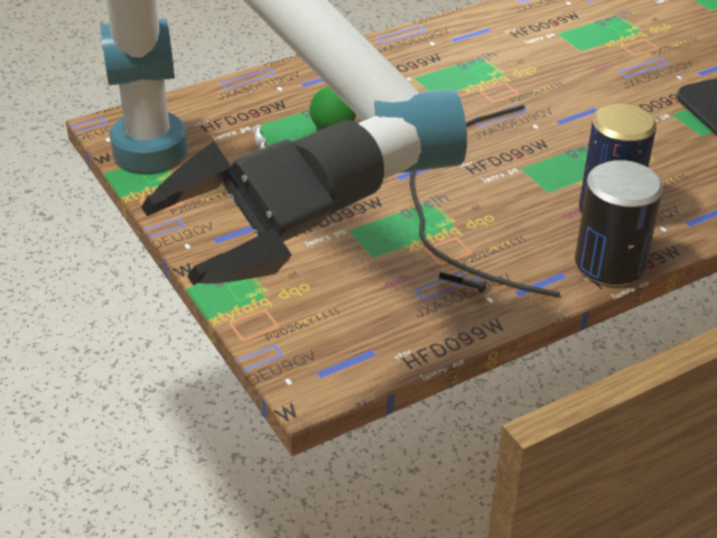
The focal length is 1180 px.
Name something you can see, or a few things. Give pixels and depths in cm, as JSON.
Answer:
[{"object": "bolt", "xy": [464, 281], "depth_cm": 120.4}, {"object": "ball", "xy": [328, 109], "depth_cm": 138.1}, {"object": "can", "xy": [617, 222], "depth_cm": 115.7}]

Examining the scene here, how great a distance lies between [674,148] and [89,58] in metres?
1.748

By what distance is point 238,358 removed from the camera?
1.130 meters

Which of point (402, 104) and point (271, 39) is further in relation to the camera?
point (271, 39)

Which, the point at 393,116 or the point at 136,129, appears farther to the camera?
the point at 136,129

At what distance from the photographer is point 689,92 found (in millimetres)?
1480

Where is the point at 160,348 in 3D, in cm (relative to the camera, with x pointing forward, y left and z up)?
(205.0, 34.2, -13.7)

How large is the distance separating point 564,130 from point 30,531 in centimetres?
97.5

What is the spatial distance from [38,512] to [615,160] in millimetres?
1057

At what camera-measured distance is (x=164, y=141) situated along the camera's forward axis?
1344 mm

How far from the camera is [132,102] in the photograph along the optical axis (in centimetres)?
131.4

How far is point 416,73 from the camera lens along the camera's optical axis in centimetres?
152.8

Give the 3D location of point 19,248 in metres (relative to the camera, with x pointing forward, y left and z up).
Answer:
(2.253, 0.645, 0.039)

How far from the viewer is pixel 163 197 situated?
34.06 inches

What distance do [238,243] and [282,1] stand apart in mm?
333

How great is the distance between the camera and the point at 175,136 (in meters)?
1.353

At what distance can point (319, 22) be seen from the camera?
100.1 cm

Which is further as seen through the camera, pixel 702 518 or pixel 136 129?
pixel 136 129
